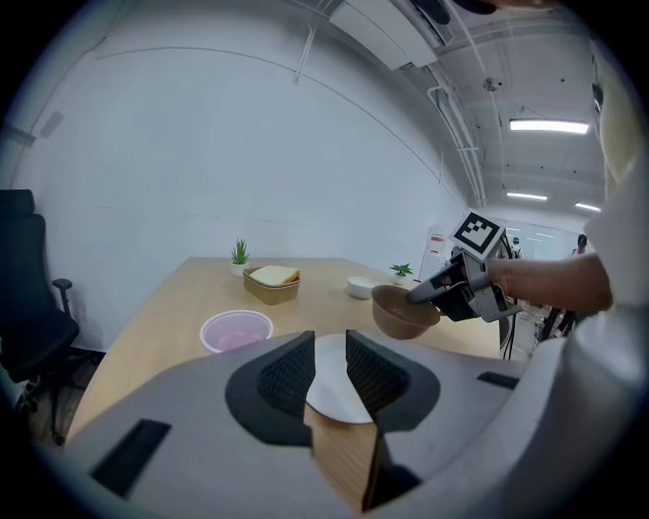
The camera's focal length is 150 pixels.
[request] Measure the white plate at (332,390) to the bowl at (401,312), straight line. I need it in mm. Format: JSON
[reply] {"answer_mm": 171}
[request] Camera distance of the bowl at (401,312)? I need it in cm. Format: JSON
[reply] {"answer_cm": 24.9}
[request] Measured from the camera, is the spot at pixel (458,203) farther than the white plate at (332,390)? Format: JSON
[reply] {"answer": true}
